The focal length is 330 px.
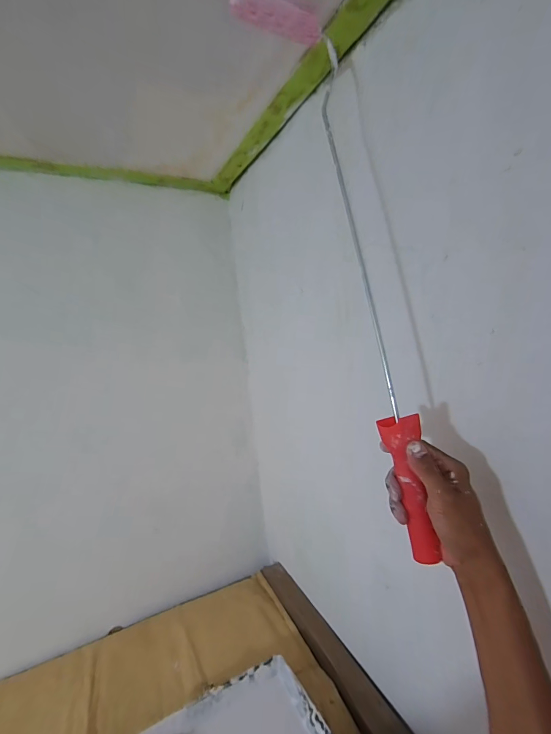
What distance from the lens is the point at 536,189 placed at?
0.983ft

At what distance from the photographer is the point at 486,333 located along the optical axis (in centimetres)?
34.0

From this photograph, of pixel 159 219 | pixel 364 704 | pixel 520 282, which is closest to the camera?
pixel 520 282

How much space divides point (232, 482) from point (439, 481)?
2.707ft

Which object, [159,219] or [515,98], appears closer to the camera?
[515,98]

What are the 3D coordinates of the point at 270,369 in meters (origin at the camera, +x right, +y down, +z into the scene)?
(-0.014, 0.011, 0.847)

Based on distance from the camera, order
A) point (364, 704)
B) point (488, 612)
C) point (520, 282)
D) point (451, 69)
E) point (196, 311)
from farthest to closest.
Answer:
point (196, 311) > point (364, 704) > point (451, 69) > point (520, 282) > point (488, 612)

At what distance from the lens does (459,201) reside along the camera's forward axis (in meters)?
0.35

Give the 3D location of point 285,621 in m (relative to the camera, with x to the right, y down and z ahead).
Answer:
(0.025, 0.631, 0.764)

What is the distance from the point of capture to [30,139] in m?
0.59

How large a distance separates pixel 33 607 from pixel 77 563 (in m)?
0.12

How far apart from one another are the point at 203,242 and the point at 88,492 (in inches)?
29.85

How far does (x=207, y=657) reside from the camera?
2.298 feet

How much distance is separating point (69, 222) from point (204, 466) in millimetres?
720

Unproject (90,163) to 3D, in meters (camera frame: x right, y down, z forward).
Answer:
(-0.361, -0.393, 0.674)

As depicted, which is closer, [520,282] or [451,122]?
[520,282]

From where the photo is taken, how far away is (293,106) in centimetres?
55.7

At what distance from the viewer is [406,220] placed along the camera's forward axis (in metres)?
0.41

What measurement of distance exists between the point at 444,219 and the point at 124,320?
0.77 metres

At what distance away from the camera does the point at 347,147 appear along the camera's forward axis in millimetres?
469

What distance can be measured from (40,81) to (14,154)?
17.1 cm

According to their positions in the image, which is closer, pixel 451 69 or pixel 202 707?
pixel 451 69

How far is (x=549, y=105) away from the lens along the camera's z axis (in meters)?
0.29
